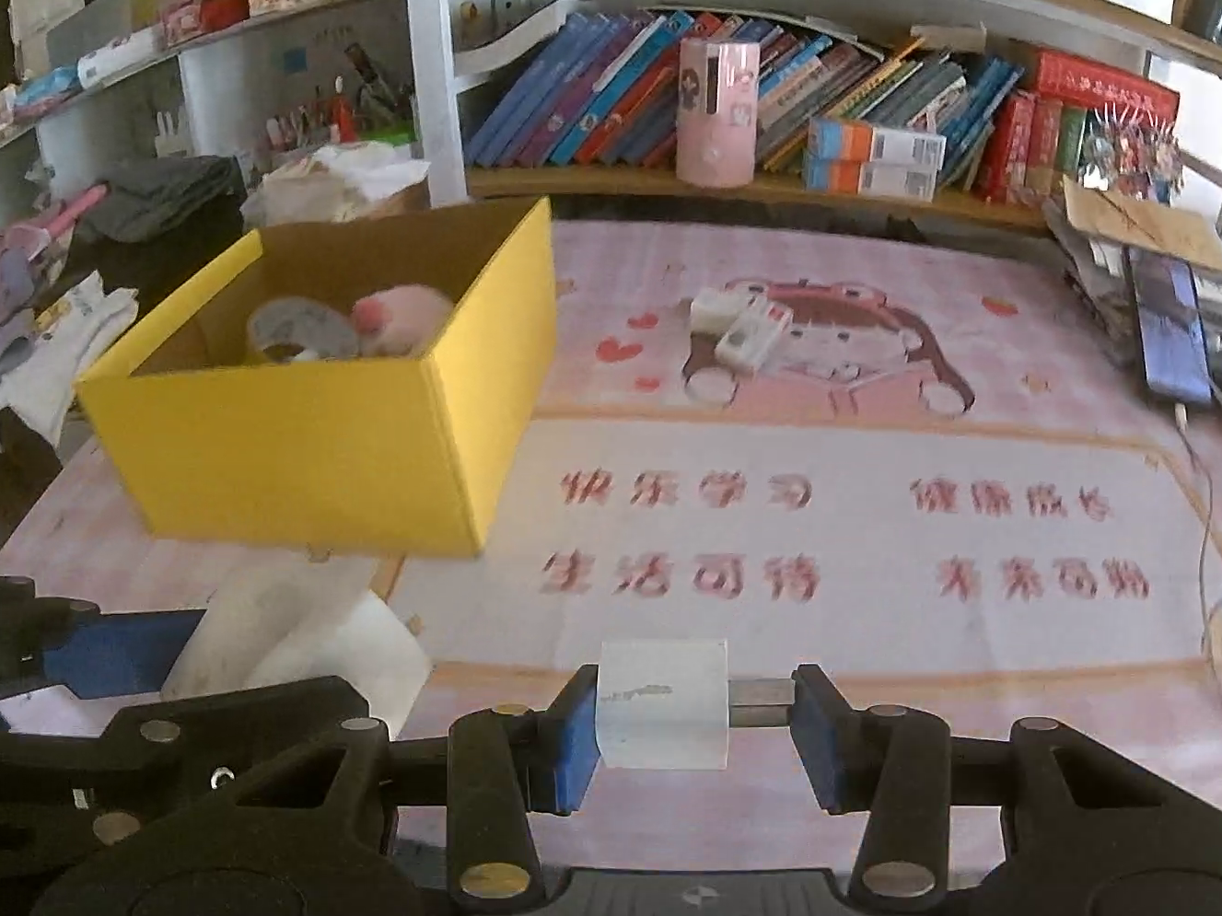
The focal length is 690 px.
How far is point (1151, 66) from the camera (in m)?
0.68
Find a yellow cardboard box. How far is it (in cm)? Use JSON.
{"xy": [323, 444], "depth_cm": 28.5}
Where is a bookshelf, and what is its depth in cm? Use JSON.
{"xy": [811, 117], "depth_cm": 66.1}
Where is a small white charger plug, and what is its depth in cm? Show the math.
Pixel: (661, 701)
Opposite edges: (663, 640), (663, 771)
Size in the image = 771 - 640 = 131 px
True size ≈ 2.6 cm
Distance = focal length · true size / size in the image = 690 · 2.6 / 131 = 13.7 cm
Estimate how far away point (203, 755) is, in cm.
8.5
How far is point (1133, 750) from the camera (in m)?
0.26
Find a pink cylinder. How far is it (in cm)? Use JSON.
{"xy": [716, 110], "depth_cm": 60.9}
